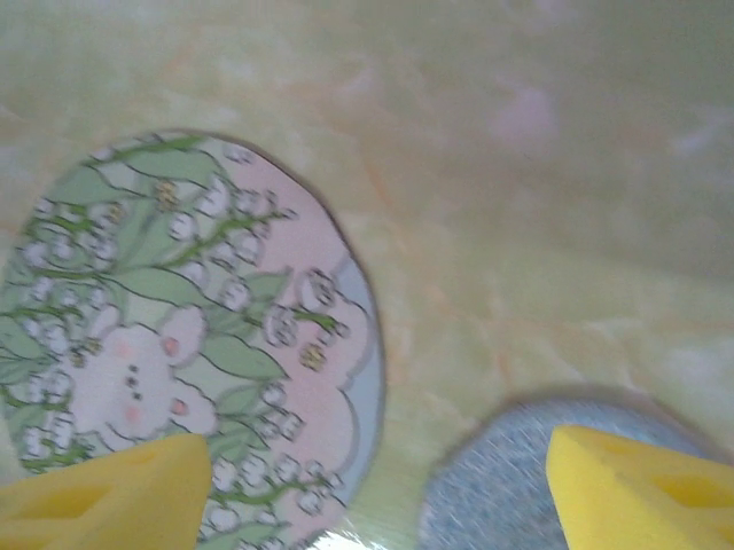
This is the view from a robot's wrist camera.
1. Pixel [621, 391] vs pixel [286, 86]: is the first one farther from the camera?
nope
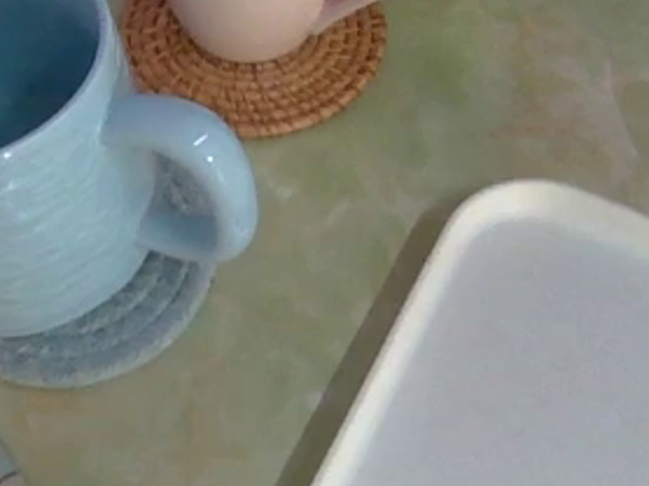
2. Pixel [493, 391] vs the woven coaster at [278, 80]: is the first one farther from the camera?
nope
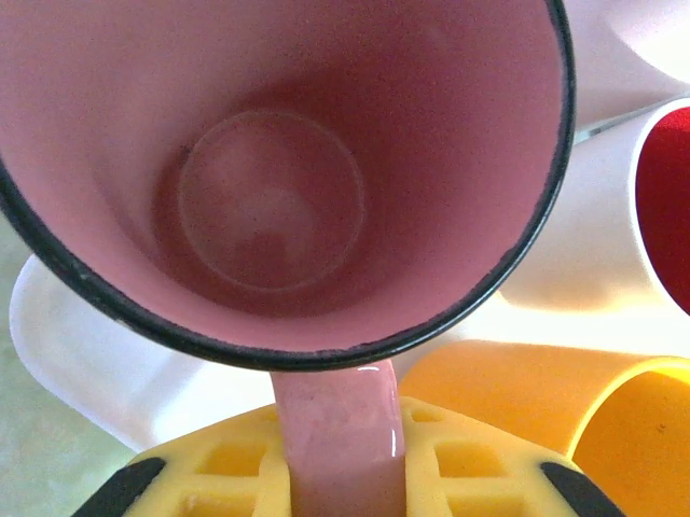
3. Pixel [523, 163] vs pixel [90, 399]: is the first one farther from the camera?
nope
